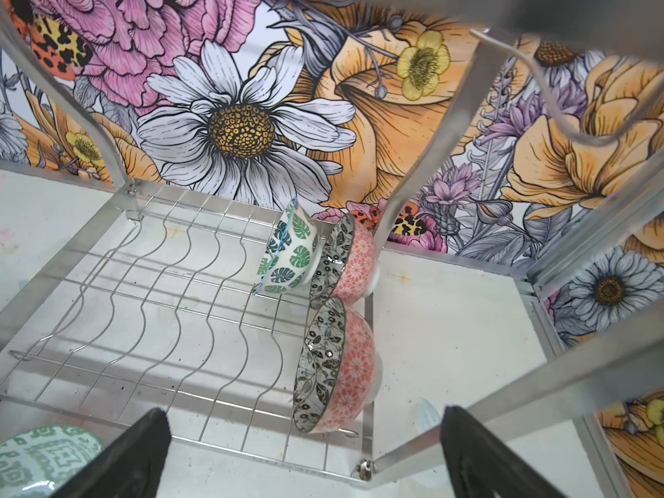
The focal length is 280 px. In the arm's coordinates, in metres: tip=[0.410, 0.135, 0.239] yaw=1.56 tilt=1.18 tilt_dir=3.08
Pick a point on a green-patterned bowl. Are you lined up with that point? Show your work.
Green-patterned bowl: at (35, 462)
Spot straight below the gripper: (273, 486)
Gap right in the picture: about -0.204 m
Gap up in the picture: about 0.013 m
Picture right, in the arm's axes = (cos(yaw), sin(yaw)) = (cos(1.56), sin(1.56)) = (0.011, 1.000)
Picture up, in the arm's axes = (-sin(yaw), cos(yaw)) = (-1.000, 0.011)
Move = gap right * picture right + gap up * picture up = -0.204 * (0.011, 1.000) + 0.013 * (-1.000, 0.011) = (-0.015, -0.204) m
Target = tip + move = (0.410, 0.135) + (-0.015, -0.204) = (0.395, -0.069) m
Distance to move = sqrt((-0.015)^2 + (-0.204)^2) = 0.205 m
Lined up (within 0.02 m)? 0.205 >= 0.02, so no
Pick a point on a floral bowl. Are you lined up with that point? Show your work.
Floral bowl: at (292, 255)
Spot straight below the gripper: (273, 486)
Gap right in the picture: about 0.003 m
Gap up in the picture: about 0.176 m
Picture right, in the arm's axes = (cos(yaw), sin(yaw)) = (cos(1.56), sin(1.56)) = (0.011, 1.000)
Picture up, in the arm's axes = (-sin(yaw), cos(yaw)) = (-1.000, 0.011)
Move = gap right * picture right + gap up * picture up = 0.003 * (0.011, 1.000) + 0.176 * (-1.000, 0.011) = (-0.176, 0.005) m
Target = tip + move = (0.410, 0.135) + (-0.176, 0.005) = (0.234, 0.140) m
Distance to move = sqrt((-0.176)^2 + 0.005^2) = 0.176 m
Lined up (within 0.02 m)? 0.176 >= 0.02, so no
